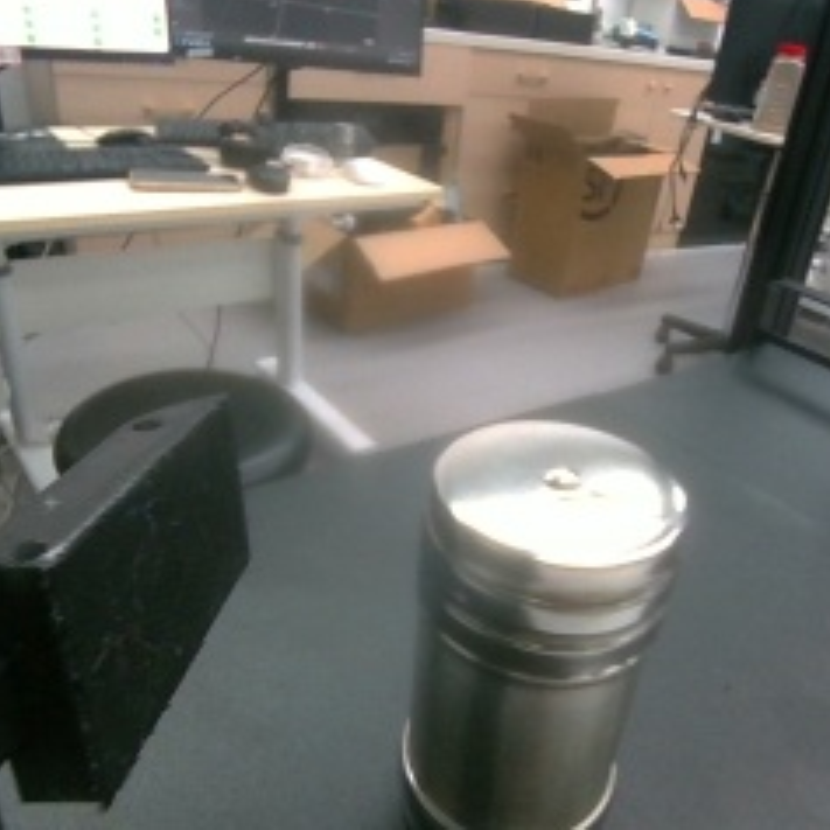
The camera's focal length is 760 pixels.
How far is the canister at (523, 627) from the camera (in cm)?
11.7
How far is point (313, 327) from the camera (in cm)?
229.0
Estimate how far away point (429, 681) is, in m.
0.124
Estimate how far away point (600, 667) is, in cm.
11.3
